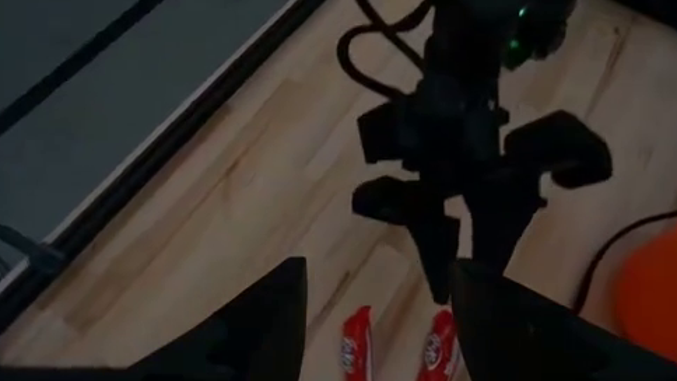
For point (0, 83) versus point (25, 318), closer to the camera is point (25, 318).
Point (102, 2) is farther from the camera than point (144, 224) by 131.7 centimetres.
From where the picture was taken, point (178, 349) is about 6.3 centimetres away.
